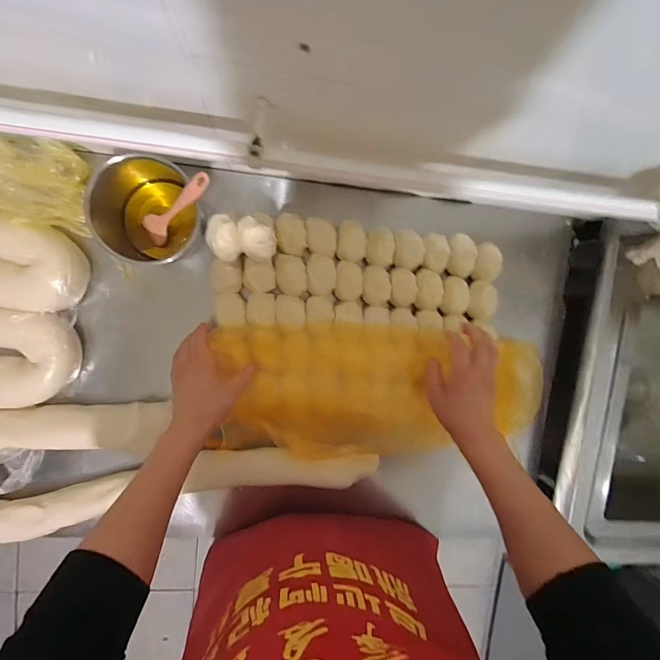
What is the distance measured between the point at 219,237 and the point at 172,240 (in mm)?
121

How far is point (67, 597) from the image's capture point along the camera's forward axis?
345mm

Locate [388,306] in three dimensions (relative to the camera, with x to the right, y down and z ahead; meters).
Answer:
(0.094, -0.038, 0.603)

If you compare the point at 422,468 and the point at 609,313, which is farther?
the point at 422,468

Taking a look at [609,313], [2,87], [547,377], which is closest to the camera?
[2,87]

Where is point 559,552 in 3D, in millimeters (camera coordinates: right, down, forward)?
(249, 242, 411)

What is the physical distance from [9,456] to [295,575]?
0.47 meters

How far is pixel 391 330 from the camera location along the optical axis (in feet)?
1.97

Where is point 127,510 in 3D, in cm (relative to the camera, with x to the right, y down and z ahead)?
(-21.4, 19.0, 39.9)

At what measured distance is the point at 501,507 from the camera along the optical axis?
0.46 meters

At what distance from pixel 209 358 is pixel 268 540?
0.28 metres

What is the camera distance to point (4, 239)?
50.7cm

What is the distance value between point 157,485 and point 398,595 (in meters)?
0.29

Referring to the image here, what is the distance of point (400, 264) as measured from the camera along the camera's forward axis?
0.59 m

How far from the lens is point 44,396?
1.791 feet

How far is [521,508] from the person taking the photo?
44.5 cm

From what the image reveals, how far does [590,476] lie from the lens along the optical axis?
2.108 feet

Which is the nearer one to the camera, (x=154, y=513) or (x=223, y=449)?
(x=154, y=513)

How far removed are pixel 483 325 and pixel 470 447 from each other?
0.22 m

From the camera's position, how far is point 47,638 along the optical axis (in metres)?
0.32

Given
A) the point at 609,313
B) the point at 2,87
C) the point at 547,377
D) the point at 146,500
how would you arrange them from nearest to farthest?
the point at 146,500
the point at 2,87
the point at 609,313
the point at 547,377

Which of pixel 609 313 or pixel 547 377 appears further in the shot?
pixel 547 377

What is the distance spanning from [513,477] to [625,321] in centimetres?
36.8
